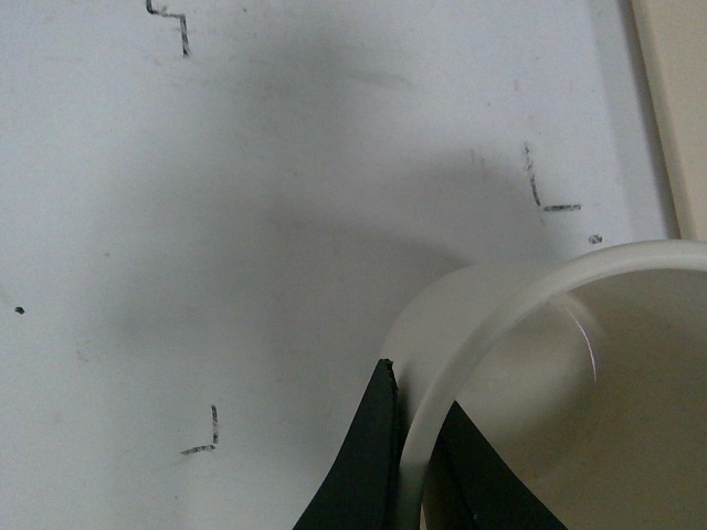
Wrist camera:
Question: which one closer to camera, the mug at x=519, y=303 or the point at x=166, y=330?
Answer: The nearer one is the mug at x=519, y=303.

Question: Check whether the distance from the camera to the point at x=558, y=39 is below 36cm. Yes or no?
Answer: Yes

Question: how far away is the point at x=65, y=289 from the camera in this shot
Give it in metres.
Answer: Its depth is about 0.157m.

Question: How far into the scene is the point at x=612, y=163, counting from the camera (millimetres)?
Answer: I'd estimate 184mm.

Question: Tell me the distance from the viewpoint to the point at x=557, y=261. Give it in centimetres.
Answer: Its depth is about 17.5cm.

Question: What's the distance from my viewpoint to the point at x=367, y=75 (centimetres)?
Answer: Its depth is about 18.0cm.

